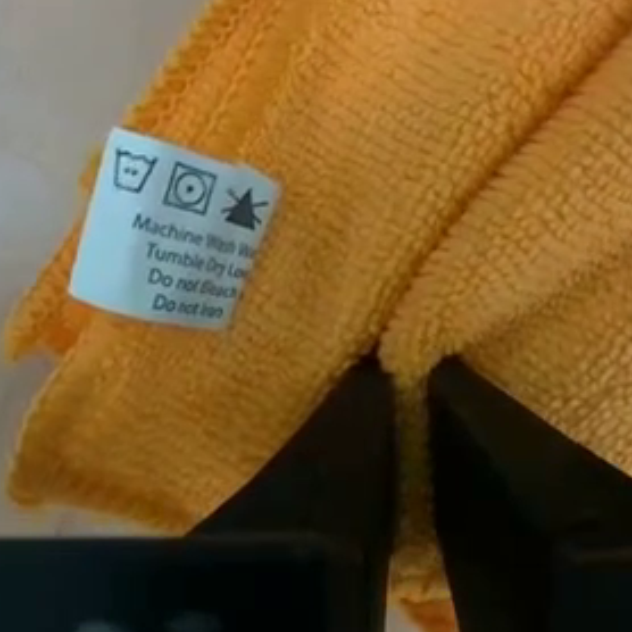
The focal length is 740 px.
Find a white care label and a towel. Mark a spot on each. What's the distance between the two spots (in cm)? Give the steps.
White care label: pixel (178, 217), depth ≈ 10.0 cm
Towel: pixel (608, 73), depth ≈ 10.2 cm
Gap across the image ≈ 6.3 cm
Depth gap = 10.2 − 10.0 = 0.2 cm
Total distance = √(gap across the image² + depth gap²) = √(6.3² + 0.2²) = 6.3 cm
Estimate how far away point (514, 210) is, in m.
0.100
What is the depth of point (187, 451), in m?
0.107
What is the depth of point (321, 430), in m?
0.079
